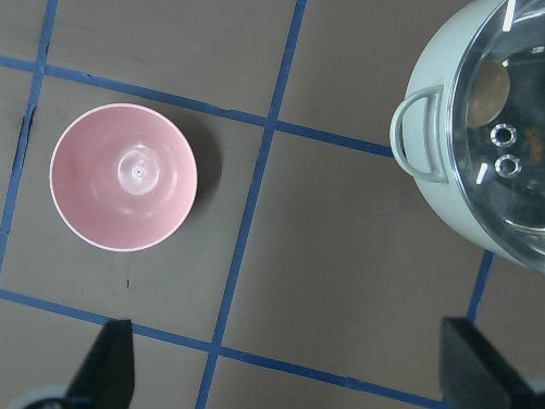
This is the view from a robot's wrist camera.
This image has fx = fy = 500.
If the gripper moves 8 in in the direction it points, is it still short of the pot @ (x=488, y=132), or not?
Answer: Yes.
Gripper needs to go left or right to reach the pot? Tell me briefly.
Answer: It's right for the pot.
